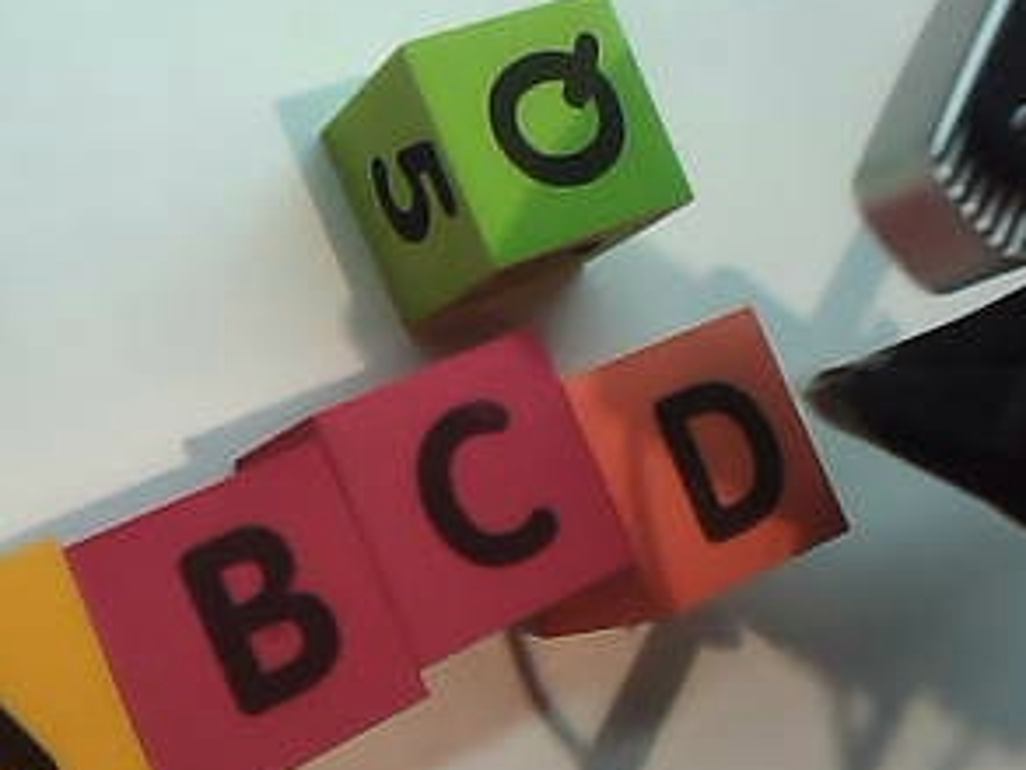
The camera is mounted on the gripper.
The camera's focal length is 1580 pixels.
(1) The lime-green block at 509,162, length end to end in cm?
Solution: approx. 7.0 cm
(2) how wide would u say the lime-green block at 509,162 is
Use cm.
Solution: approx. 4.9 cm
